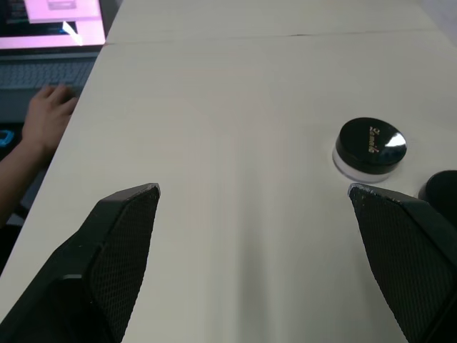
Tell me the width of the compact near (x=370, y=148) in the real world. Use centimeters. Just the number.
4.8
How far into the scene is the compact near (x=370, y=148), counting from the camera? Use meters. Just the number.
0.224
